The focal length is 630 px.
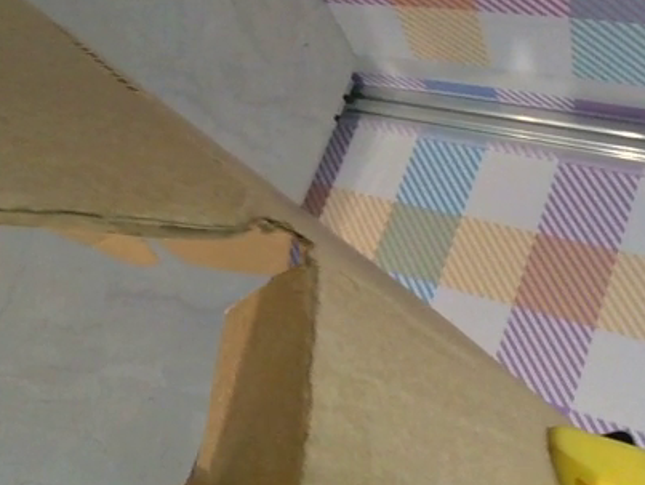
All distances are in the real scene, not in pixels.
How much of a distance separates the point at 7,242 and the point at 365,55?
0.47 m

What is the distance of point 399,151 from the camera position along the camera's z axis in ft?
2.61

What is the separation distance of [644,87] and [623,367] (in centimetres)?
27.7

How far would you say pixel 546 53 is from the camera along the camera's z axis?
24.30 inches

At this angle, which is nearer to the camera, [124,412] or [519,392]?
[519,392]

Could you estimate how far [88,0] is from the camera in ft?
1.43

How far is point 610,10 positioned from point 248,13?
1.029 feet

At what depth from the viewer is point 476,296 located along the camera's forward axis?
0.69 meters

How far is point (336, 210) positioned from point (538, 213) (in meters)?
0.25

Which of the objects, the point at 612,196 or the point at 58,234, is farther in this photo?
the point at 612,196

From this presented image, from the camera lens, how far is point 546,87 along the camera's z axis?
667 millimetres

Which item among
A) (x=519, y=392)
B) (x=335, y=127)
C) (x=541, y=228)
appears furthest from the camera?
(x=335, y=127)

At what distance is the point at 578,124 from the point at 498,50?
0.13m

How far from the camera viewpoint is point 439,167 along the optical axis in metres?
0.77

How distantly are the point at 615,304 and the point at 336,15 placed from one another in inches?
16.79

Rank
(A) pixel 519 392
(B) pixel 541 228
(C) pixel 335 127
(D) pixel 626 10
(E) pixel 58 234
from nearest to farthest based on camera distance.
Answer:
(A) pixel 519 392, (E) pixel 58 234, (D) pixel 626 10, (B) pixel 541 228, (C) pixel 335 127

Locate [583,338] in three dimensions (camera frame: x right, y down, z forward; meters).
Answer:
(0.270, 0.099, 0.631)

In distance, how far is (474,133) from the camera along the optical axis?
2.456ft

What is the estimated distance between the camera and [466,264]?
71.0 cm

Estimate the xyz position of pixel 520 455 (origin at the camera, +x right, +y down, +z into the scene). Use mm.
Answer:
(47, 50, 144)

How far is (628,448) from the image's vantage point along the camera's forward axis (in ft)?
0.56

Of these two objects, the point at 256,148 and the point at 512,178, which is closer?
the point at 256,148

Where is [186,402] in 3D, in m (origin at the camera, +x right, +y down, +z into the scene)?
(-0.135, 0.160, 0.625)
